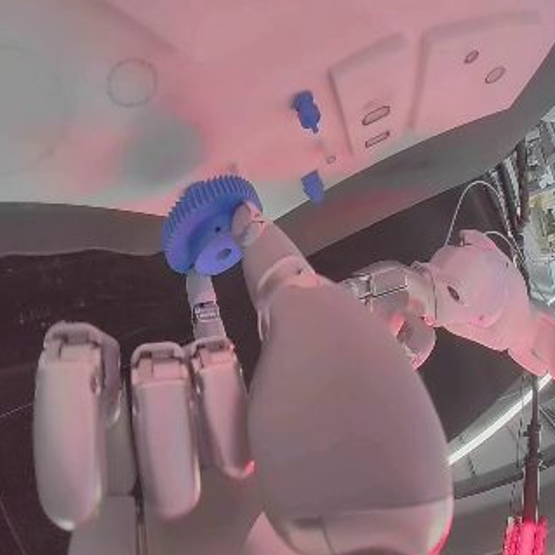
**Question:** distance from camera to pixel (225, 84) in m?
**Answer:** I'd estimate 0.112 meters.

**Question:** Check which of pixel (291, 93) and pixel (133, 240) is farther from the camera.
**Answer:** Probably pixel (133, 240).

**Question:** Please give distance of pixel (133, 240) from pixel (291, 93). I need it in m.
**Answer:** Just about 0.192 meters.

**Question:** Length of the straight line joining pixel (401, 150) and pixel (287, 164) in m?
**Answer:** It's about 0.152 meters.

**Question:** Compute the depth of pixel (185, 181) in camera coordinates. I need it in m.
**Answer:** 0.176 meters.

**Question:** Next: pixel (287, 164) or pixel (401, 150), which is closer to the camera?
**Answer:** I'd say pixel (287, 164).

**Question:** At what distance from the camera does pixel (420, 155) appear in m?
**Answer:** About 0.285 meters.

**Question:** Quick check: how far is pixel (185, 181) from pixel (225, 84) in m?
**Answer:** Around 0.082 meters.

